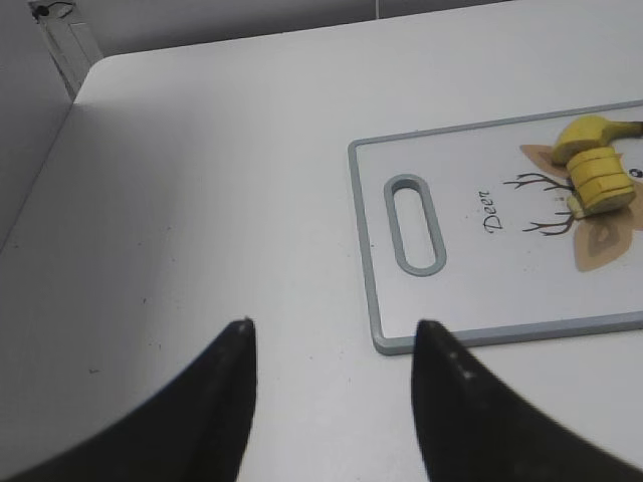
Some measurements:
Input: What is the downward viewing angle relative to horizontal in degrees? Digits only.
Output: 52
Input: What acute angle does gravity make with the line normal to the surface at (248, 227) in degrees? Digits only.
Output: 0
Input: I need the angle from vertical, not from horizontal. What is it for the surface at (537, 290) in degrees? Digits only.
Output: 90
